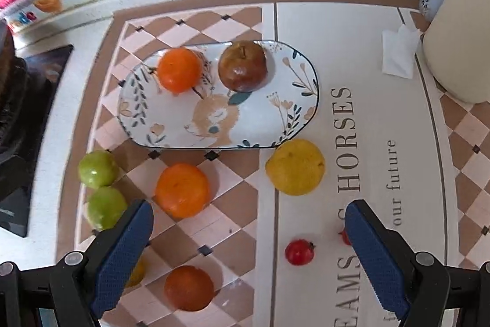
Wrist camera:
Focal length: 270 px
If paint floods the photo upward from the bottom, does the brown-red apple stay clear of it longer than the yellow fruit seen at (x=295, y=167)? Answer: Yes
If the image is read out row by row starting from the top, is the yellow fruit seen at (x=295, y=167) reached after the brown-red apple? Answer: Yes
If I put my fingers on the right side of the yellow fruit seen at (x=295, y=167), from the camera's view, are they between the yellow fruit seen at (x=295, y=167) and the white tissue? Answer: Yes
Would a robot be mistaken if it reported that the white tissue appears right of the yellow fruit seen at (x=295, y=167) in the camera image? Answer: No
